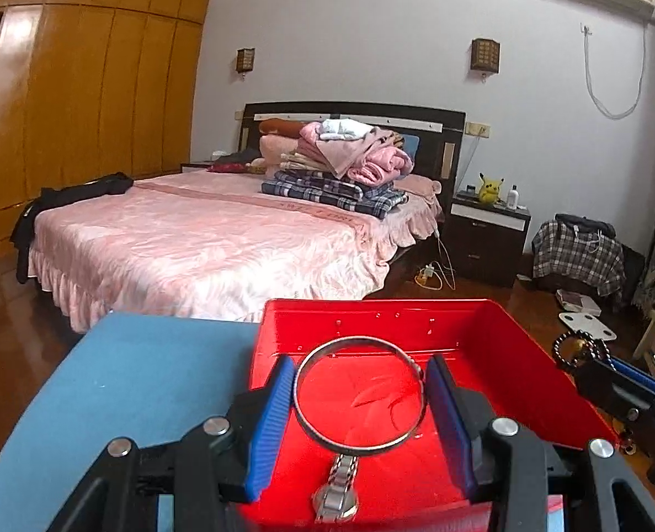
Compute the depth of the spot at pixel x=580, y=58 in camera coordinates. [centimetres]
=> 149.1 centimetres
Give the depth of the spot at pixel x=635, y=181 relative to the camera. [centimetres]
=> 153.3 centimetres
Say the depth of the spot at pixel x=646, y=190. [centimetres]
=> 149.8 centimetres
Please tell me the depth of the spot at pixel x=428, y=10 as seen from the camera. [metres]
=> 1.918 metres
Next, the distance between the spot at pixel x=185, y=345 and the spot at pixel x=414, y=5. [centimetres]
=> 272.0 centimetres
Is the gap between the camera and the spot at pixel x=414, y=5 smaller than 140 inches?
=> yes
